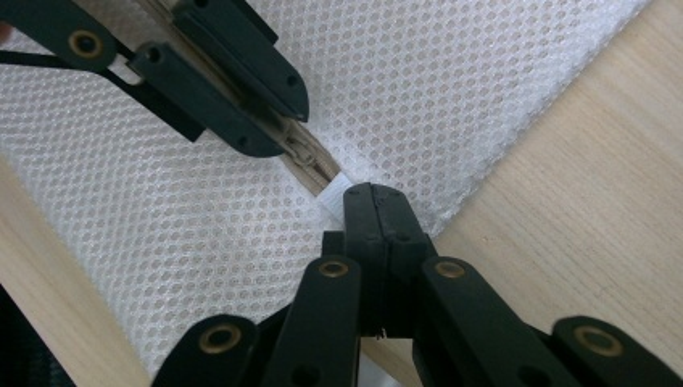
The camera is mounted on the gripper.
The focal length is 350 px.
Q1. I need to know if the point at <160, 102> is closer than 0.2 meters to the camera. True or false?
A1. true

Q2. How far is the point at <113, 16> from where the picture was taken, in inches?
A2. approximately 4.9 inches

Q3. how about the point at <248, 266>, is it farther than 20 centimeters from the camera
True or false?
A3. false

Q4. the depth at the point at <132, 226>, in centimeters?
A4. approximately 11.8 centimeters

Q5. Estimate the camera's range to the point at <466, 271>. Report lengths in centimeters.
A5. approximately 6.6 centimeters

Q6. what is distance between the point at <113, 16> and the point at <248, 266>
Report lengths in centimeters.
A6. approximately 10.1 centimeters

